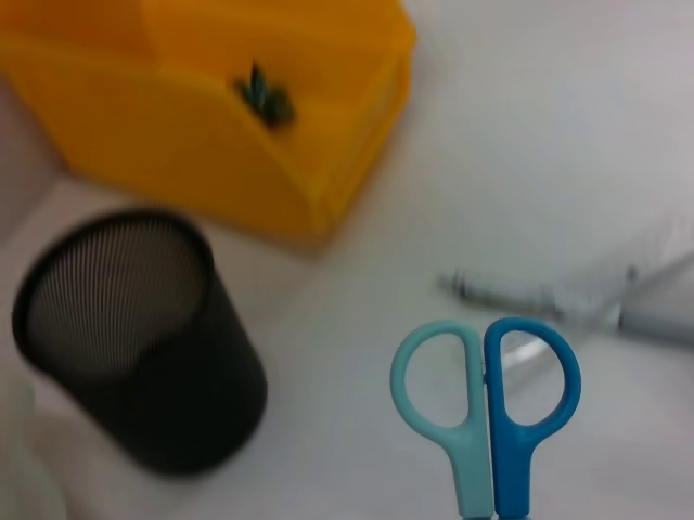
1. Guess how far the yellow bin at (218, 163) is from the lens. I need it in cm. Roughly is fine.
35 centimeters
2. What's the distance from my viewpoint to the spot at pixel (330, 66)? I need it in cm. Roughly is fine.
43 centimeters
3. Give the depth of the spot at pixel (388, 419) relative to the camera. I need it in cm. Roughly is fine.
33 centimeters
4. Along the viewing direction, how far away is the spot at pixel (189, 67)? I need it in cm. Roughly is fine.
49 centimeters
5. Measure the straight-line distance from the spot at pixel (189, 67) to the spot at pixel (126, 458). I need it in cm. Roughly is fine.
29 centimeters
6. How far off is the spot at pixel (275, 303) from whoever took this picture? I need it in cm. Roughly is fine.
38 centimeters
7. What depth would a depth sensor at the camera report for the spot at pixel (692, 307)? I need it in cm. Roughly is fine.
34 centimeters
